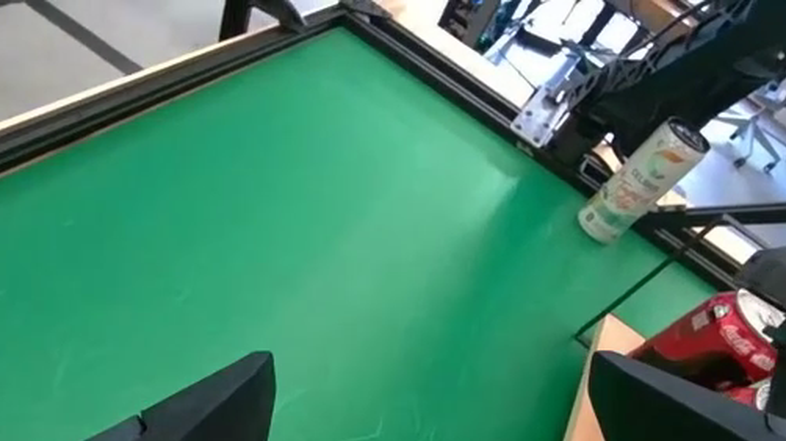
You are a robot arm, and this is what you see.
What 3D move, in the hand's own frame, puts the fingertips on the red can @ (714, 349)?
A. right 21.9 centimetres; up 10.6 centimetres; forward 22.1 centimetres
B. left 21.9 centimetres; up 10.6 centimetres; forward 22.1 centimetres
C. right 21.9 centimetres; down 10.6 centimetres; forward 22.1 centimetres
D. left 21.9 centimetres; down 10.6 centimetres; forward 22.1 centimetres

C. right 21.9 centimetres; down 10.6 centimetres; forward 22.1 centimetres

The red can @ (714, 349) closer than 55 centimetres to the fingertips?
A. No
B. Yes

B. Yes

